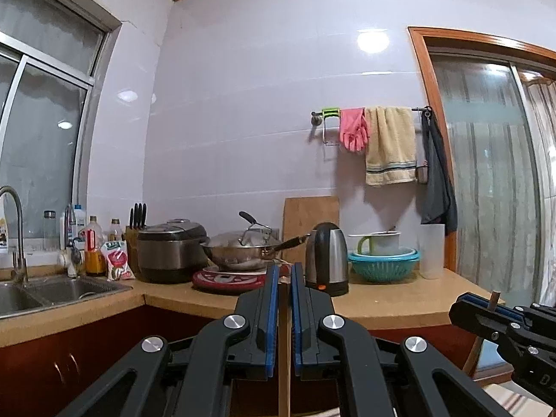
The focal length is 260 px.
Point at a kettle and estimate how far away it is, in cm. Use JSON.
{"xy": [326, 243], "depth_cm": 78.2}
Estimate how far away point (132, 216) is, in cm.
110.1
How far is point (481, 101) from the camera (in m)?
1.23
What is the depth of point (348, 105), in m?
1.21
